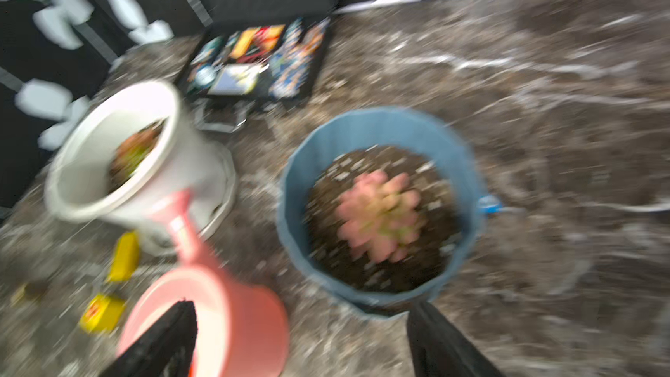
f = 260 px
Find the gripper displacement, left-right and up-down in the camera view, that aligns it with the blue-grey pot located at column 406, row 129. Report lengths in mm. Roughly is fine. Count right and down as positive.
[+88, -14]
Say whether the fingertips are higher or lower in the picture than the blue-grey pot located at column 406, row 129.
lower
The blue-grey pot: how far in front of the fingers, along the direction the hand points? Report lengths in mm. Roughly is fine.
142
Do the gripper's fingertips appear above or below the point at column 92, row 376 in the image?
above
